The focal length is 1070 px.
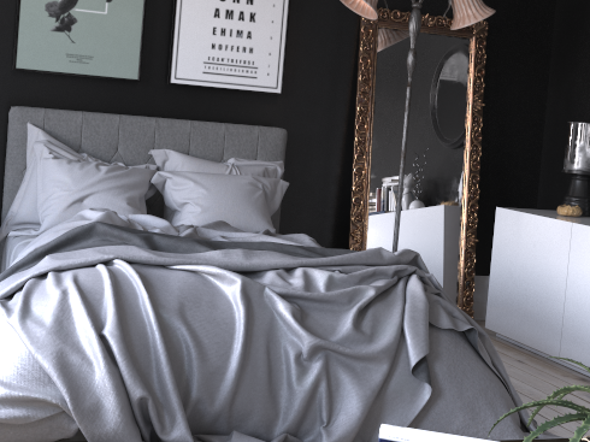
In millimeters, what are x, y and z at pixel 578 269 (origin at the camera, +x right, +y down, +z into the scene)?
(1693, 287, 6337)

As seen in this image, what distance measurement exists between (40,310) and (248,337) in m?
0.84

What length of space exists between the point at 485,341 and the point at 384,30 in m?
3.10

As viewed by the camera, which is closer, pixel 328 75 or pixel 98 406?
pixel 98 406

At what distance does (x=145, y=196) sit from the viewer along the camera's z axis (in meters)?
6.57

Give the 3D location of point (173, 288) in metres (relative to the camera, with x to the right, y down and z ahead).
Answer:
(-0.50, 0.28, 4.48)

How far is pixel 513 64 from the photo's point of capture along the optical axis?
25.6ft

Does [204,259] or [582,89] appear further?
[582,89]

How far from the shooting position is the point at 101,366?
13.4 ft

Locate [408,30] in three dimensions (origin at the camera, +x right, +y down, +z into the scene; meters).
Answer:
(0.80, -1.34, 7.46)

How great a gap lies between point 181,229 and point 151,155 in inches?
48.2

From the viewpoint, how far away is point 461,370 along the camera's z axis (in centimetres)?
467

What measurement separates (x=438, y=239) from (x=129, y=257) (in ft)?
11.3

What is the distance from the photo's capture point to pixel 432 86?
754cm

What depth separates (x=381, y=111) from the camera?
7.41 m

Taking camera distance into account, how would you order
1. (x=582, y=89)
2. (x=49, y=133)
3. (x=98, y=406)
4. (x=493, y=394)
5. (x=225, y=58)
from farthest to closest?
1. (x=582, y=89)
2. (x=225, y=58)
3. (x=49, y=133)
4. (x=493, y=394)
5. (x=98, y=406)

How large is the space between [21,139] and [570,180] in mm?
3797

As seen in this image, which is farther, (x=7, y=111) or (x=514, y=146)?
(x=514, y=146)

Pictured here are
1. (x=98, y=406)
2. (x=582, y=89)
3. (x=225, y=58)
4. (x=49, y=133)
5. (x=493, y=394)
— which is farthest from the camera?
(x=582, y=89)

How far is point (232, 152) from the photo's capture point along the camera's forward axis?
23.0 feet

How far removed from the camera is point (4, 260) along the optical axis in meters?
6.38

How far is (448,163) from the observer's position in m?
7.60

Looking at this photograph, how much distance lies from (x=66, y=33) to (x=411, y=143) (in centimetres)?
247
